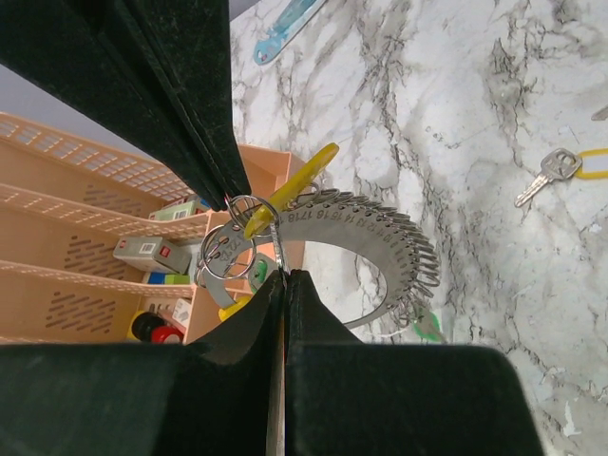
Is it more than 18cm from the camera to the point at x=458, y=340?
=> Yes.
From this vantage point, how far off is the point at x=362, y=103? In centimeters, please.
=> 43.3cm.
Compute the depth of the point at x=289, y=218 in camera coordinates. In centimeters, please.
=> 16.1cm.
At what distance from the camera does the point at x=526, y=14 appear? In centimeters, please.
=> 33.5cm.
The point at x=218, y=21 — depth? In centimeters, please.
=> 8.3cm.
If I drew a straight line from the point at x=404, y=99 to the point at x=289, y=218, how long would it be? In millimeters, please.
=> 292mm.
